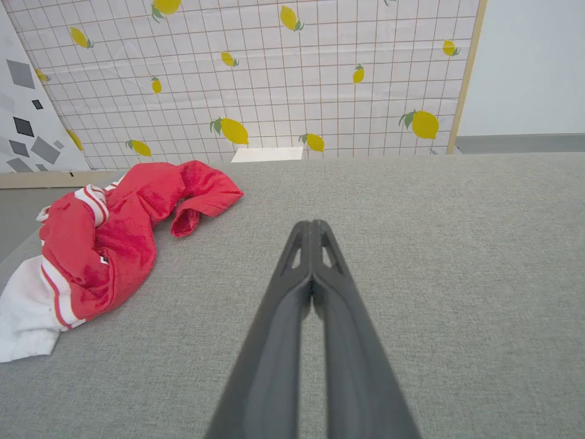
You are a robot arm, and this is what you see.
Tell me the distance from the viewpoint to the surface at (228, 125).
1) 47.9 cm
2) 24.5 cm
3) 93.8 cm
3) 93.8 cm
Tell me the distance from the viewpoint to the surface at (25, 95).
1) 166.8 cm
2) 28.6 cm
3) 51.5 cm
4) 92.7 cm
4) 92.7 cm
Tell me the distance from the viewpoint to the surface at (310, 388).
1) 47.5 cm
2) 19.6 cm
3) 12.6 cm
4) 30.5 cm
2) 19.6 cm
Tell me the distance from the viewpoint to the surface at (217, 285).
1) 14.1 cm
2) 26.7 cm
2) 26.7 cm
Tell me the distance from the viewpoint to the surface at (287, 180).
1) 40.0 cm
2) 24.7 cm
1) 40.0 cm
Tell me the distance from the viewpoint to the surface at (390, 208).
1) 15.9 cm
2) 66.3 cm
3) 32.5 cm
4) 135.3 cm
3) 32.5 cm
